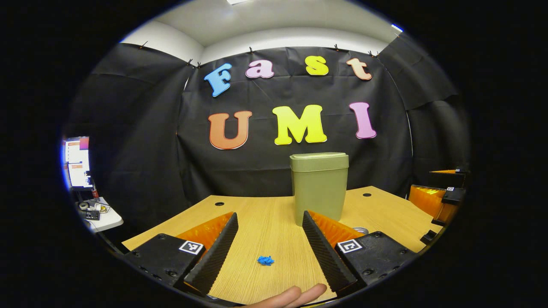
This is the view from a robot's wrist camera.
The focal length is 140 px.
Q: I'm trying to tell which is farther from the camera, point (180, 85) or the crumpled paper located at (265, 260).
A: Point (180, 85).
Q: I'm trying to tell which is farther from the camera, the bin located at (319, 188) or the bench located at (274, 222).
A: The bench.
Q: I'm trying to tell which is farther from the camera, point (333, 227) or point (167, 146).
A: Point (167, 146).
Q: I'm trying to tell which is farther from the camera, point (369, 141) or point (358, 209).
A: Point (369, 141).
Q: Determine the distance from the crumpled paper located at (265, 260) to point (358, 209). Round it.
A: 48cm.
